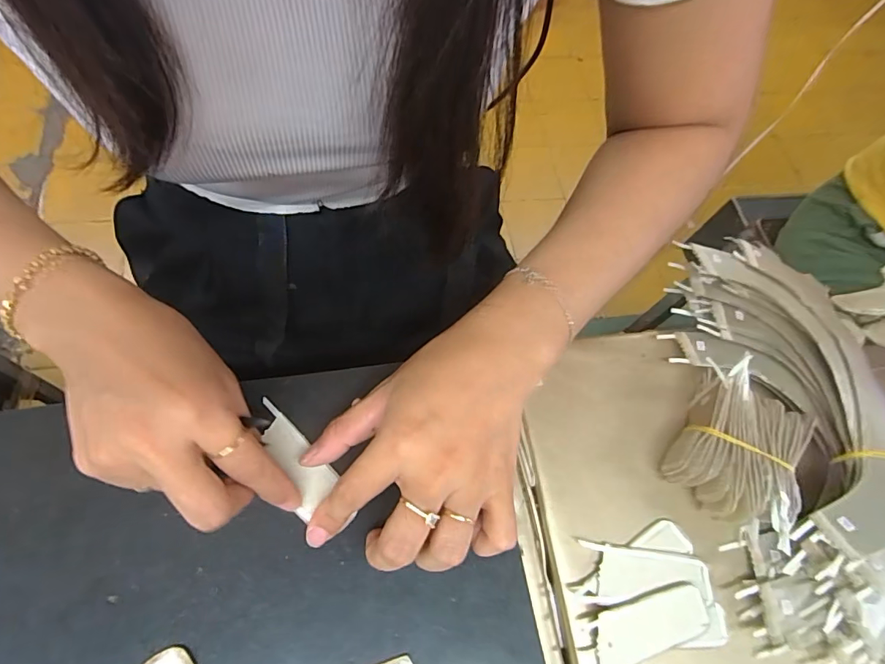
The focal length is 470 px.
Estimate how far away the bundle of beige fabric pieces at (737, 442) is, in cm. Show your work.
Endpoints: (751, 355), (686, 489)
Real span: about 9.4 cm
Apparent span = sqrt((751 - 686)^2 + (489 - 355)^2) = 149 px
Depth = focal length * real span / apparent span = 470 * 9.4 / 149 = 29.7 cm
